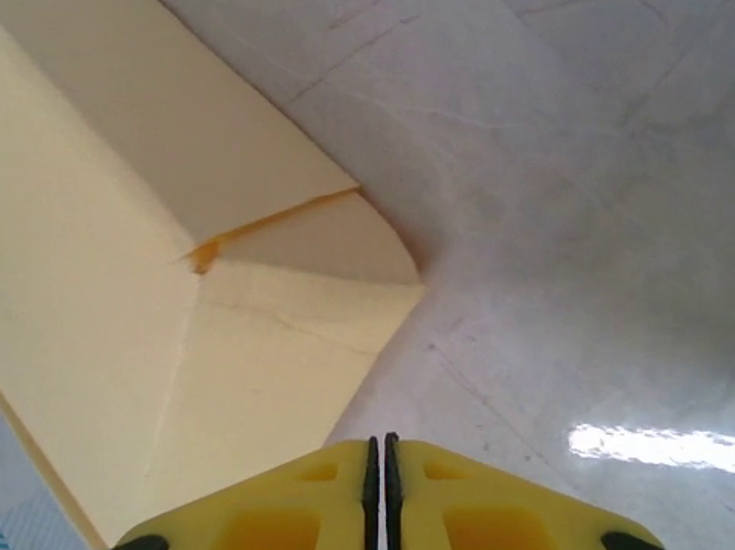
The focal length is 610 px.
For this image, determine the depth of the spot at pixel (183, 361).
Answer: approximately 114 millimeters
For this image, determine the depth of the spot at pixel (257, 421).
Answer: approximately 135 millimeters
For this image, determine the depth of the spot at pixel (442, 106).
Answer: approximately 105 millimeters
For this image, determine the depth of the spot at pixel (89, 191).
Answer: approximately 112 millimeters
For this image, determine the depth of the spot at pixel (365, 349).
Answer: approximately 128 millimeters
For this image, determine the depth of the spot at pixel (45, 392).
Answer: approximately 178 millimeters
